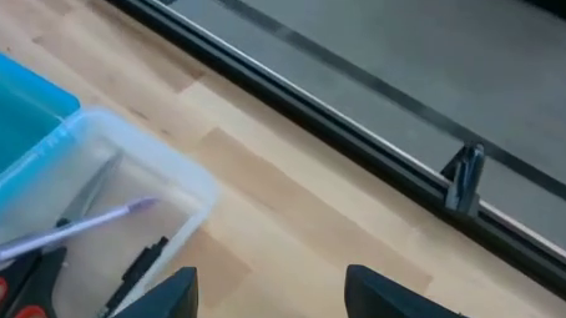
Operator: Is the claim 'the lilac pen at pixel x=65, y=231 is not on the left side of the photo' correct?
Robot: No.
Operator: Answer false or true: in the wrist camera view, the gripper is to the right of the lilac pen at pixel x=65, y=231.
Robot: True.
